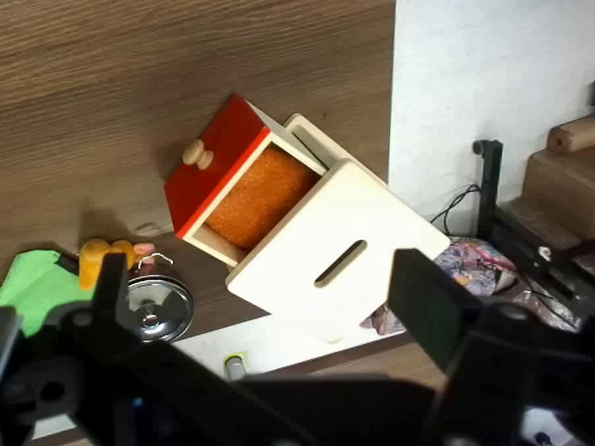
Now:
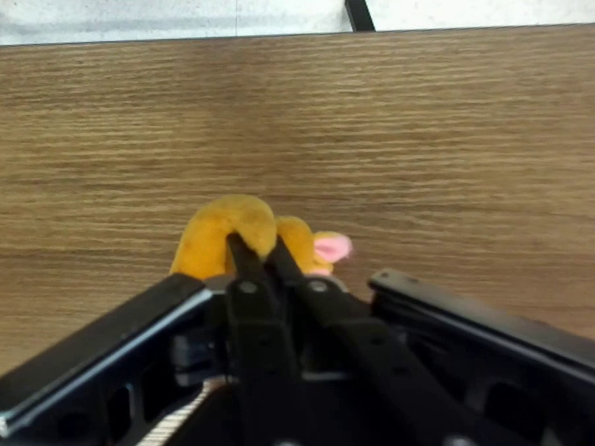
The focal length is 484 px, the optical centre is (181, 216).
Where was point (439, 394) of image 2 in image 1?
on the gripper
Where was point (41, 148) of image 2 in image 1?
[11, 30]
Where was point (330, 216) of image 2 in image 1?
[199, 29]
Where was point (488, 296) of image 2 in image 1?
[300, 55]
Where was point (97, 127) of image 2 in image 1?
[43, 6]
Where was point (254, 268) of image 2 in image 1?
on the gripper
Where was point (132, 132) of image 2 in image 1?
[66, 4]
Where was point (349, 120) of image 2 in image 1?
out of view
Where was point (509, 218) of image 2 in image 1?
[299, 3]
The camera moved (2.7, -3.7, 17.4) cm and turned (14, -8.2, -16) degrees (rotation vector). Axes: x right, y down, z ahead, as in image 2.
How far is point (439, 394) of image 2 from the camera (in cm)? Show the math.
In image 1: it moves with the camera, so can't triangulate
Depth by eye ≈ 8.6 cm
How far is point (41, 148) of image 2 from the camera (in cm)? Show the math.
In image 1: (11, 30)
Lens distortion: small
Corrected for the turn = (11, 30) rotated by (-14, 8.2, 16) degrees = (130, 133)
Shift in x = 130 - 41 = 89 px
Pixels from centre = 130 - 181 = -51 px
Depth = (focal length × move right - pixels from centre × move ahead) / shift = (484 × 2.7 - (-51) × 17.4) / 89 = (1306.8 - (-887.4)) / 89 = 2194.2 / 89 = 24.7 cm
